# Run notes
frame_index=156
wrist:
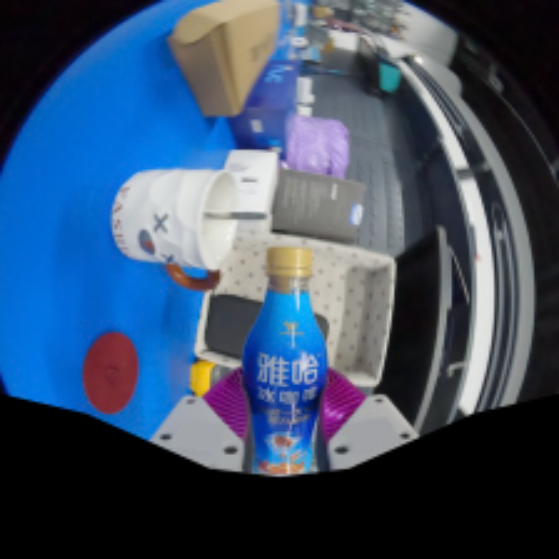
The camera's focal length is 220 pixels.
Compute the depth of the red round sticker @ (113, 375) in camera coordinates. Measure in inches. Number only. 5.7
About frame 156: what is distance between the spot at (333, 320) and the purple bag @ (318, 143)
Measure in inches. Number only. 16.4
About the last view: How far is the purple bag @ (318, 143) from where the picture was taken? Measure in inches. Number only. 17.8
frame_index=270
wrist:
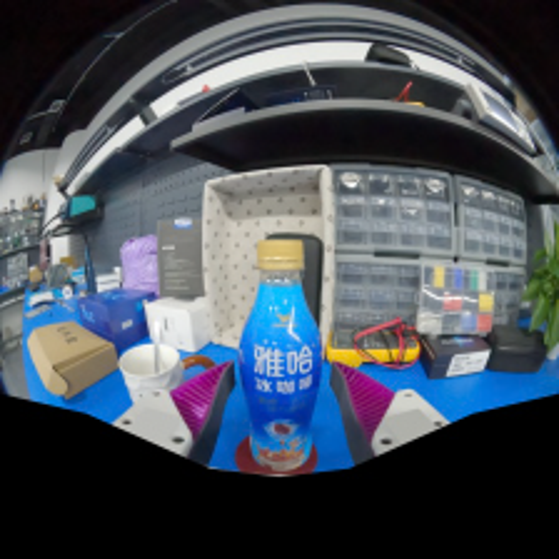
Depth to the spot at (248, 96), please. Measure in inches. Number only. 17.8
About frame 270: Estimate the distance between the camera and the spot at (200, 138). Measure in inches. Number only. 13.9
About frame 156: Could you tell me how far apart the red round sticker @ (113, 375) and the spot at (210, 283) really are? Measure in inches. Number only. 5.6
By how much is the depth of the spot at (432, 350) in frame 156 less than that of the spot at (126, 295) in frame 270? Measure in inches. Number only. 4.7
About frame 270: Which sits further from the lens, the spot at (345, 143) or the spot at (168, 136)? spot at (168, 136)
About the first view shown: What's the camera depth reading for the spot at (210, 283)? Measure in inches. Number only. 8.3
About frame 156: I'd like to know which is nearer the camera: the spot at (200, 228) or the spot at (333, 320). spot at (200, 228)
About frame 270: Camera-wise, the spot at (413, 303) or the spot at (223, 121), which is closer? spot at (223, 121)
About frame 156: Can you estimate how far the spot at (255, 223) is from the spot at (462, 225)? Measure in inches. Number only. 24.8
